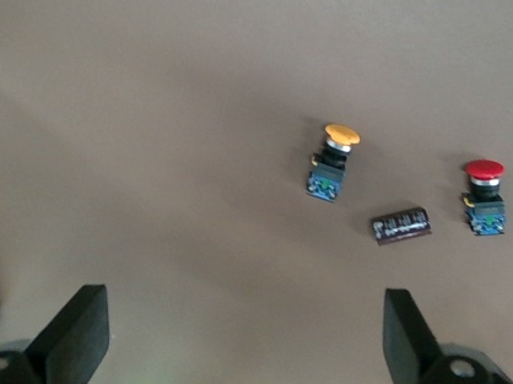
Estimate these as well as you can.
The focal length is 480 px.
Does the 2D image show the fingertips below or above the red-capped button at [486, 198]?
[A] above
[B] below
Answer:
[B] below
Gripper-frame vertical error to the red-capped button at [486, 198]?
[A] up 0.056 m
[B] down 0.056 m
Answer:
[B] down 0.056 m
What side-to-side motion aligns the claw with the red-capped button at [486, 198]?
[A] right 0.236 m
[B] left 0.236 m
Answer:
[A] right 0.236 m
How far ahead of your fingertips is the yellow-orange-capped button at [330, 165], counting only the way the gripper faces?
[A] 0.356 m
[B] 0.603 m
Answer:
[A] 0.356 m
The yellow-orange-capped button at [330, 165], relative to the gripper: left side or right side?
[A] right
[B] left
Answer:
[A] right
